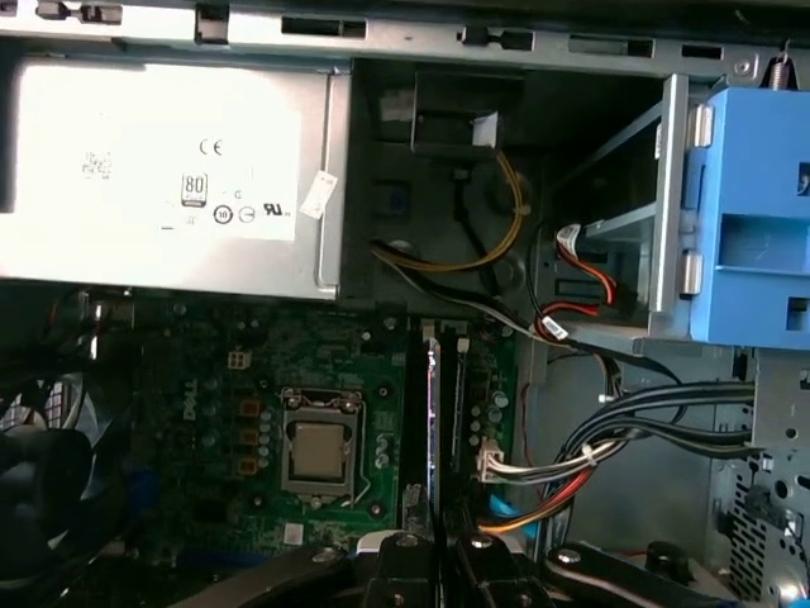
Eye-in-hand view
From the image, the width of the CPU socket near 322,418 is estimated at 4.5 cm.
